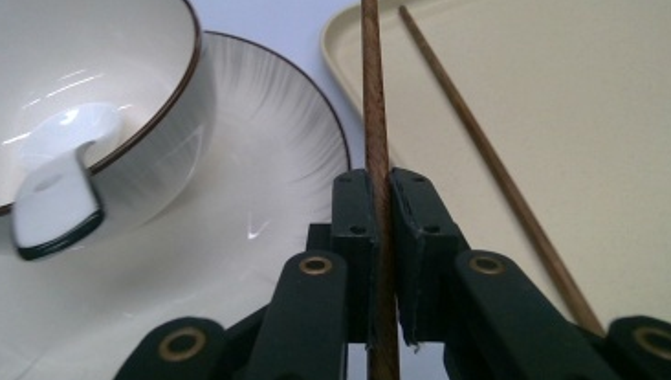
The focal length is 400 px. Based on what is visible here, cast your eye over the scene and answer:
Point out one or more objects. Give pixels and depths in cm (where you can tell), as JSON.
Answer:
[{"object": "white bowl", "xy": [87, 50], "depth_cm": 17.0}, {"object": "white plate", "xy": [261, 199], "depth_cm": 17.6}, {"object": "thin brown chopstick", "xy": [371, 70]}, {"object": "white spoon", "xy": [59, 195], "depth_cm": 8.6}, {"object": "beige tray", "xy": [609, 61], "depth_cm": 21.5}]

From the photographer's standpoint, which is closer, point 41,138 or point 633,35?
point 41,138

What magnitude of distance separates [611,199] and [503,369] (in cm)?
15.7

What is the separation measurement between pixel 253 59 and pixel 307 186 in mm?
71

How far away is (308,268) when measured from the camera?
0.236 ft

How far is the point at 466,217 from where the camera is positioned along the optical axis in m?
0.172

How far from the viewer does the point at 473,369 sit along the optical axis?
6.7 cm

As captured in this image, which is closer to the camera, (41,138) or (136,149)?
(136,149)

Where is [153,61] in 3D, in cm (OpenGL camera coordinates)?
(-8.0, 5.6, -17.2)

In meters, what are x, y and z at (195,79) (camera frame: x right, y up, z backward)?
(-0.045, 0.035, -0.126)

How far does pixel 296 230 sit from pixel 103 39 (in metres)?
0.117

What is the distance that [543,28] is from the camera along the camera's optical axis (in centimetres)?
23.1

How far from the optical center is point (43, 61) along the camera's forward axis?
164 mm

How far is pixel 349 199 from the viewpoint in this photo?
0.292 ft

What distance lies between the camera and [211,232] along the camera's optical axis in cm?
16.9

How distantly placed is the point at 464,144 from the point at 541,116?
1.75 inches

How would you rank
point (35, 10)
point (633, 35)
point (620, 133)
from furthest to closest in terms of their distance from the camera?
1. point (633, 35)
2. point (620, 133)
3. point (35, 10)

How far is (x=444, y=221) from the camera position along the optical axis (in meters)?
0.079
